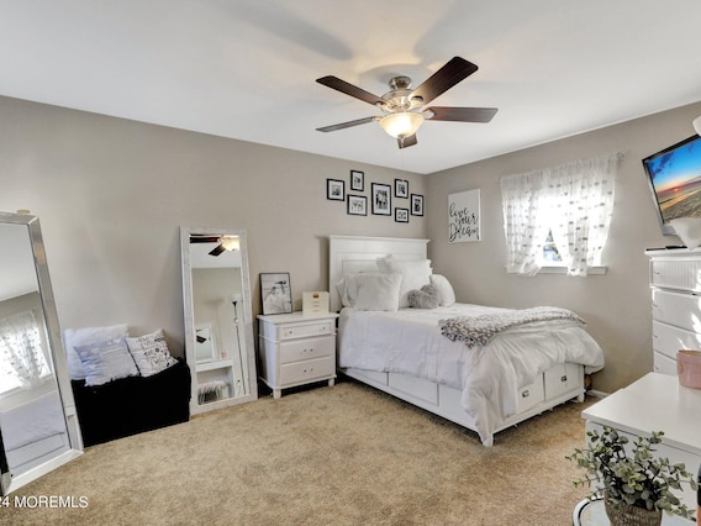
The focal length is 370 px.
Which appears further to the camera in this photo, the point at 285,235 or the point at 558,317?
the point at 285,235

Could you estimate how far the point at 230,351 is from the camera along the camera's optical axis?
3.44m

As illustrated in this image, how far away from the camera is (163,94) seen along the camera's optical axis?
2.70 metres

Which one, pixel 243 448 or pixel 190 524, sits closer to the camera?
pixel 190 524

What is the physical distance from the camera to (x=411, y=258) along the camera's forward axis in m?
4.85

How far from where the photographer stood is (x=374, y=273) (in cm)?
412

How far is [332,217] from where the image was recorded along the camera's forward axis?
170 inches

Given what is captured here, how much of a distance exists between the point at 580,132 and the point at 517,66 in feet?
5.37

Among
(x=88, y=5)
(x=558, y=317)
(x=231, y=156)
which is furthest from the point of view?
(x=231, y=156)

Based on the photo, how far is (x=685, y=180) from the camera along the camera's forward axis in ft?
8.86

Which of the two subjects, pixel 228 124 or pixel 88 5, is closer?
pixel 88 5

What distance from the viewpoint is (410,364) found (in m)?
3.02

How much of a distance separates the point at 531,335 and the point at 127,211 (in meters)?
3.40

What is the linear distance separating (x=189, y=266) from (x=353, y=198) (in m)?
2.02

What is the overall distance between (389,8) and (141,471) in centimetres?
293

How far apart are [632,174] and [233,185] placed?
3.63 meters

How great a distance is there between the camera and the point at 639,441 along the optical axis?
0.77m

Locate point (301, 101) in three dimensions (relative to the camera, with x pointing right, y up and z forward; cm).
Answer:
(-37, 122, 281)

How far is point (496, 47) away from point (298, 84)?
1.27m

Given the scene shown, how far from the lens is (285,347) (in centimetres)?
349

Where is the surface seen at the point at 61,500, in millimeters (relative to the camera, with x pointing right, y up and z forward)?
(-1551, -1275, 2024)

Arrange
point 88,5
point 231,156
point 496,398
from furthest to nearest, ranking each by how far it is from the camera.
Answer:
point 231,156
point 496,398
point 88,5

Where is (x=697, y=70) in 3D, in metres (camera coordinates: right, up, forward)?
(2.24, 1.24, 2.33)
